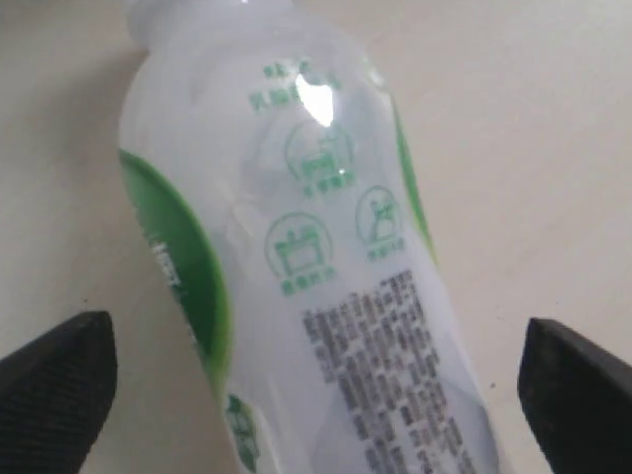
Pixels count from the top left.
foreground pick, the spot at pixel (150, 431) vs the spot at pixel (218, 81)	spot at pixel (218, 81)
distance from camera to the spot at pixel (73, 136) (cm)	14.6
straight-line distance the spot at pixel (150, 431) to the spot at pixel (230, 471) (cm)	2.5
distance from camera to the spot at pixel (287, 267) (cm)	9.3
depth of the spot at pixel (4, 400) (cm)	8.2
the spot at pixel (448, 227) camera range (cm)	15.0
